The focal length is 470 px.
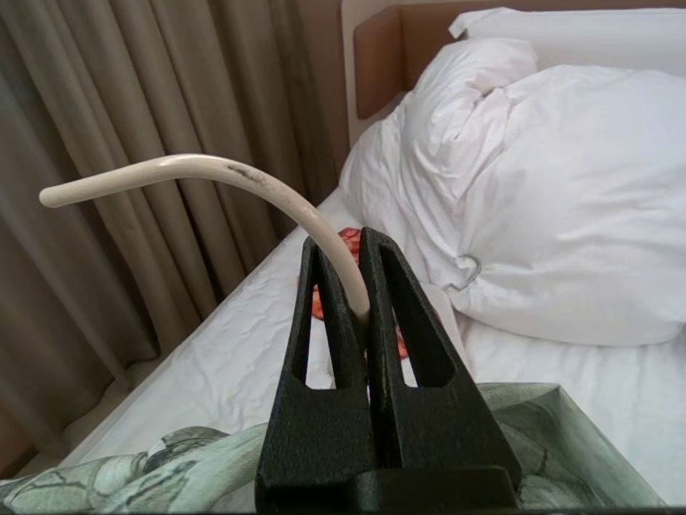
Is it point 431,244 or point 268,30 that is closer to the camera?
point 431,244

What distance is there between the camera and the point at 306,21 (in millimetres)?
1911

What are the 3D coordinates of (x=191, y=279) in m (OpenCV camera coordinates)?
(-0.603, 0.085, 1.825)

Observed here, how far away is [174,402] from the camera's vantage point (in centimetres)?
98.2

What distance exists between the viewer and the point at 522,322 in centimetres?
97.3

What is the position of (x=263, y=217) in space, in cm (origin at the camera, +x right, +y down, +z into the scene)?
(-35.4, -17.6, 205.9)

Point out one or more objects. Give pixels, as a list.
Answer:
- hanger [256,182]

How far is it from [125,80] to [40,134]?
1.038 feet

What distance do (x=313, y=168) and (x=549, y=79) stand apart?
136.0cm

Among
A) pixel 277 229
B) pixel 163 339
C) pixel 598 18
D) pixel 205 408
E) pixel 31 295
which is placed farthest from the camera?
pixel 277 229

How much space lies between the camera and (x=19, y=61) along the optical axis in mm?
1325

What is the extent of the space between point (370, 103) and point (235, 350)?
0.984 meters

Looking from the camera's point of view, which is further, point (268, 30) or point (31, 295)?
point (268, 30)

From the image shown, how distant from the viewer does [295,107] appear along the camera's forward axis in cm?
209.2

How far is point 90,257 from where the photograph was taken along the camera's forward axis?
1637 mm

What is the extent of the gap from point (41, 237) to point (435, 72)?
51.84 inches

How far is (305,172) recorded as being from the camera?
88.19 inches

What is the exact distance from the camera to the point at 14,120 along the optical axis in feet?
4.418
